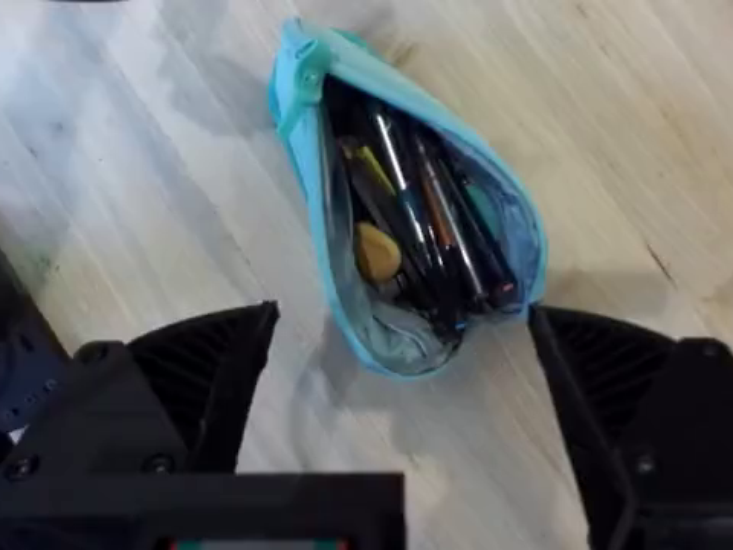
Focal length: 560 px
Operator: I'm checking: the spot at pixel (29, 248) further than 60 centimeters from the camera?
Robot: no
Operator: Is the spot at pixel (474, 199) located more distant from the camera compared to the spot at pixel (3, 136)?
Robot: no
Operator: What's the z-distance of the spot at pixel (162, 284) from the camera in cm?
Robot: I'd estimate 41.1 centimeters.
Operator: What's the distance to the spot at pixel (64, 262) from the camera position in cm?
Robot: Its depth is about 42.2 centimeters.
